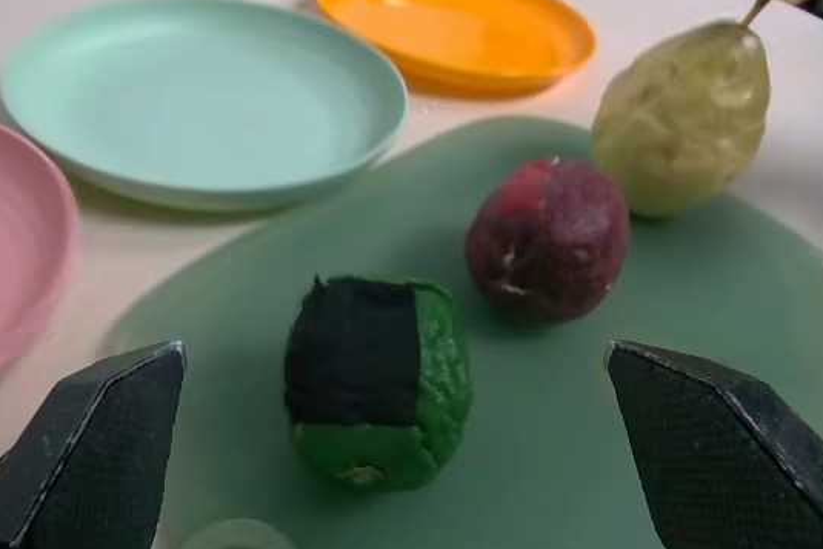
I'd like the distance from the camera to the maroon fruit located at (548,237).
Estimated at 19.4 cm.
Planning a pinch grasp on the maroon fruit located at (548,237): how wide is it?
5.2 cm wide.
